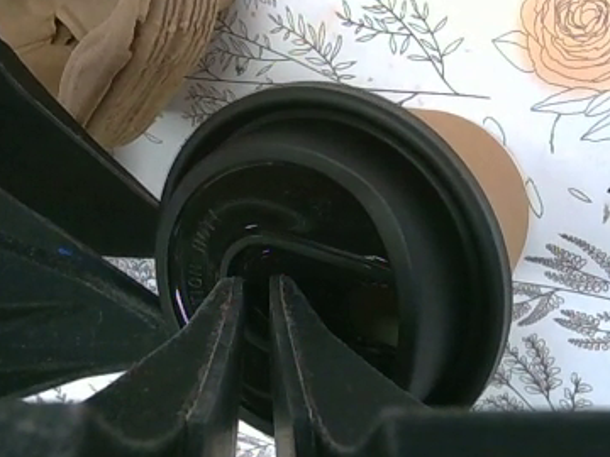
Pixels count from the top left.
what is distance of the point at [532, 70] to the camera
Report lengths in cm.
21.0 centimetres

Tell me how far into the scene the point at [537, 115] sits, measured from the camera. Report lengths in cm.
21.3 centimetres

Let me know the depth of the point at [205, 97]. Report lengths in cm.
27.1 centimetres

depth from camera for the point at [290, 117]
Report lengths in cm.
14.6 centimetres

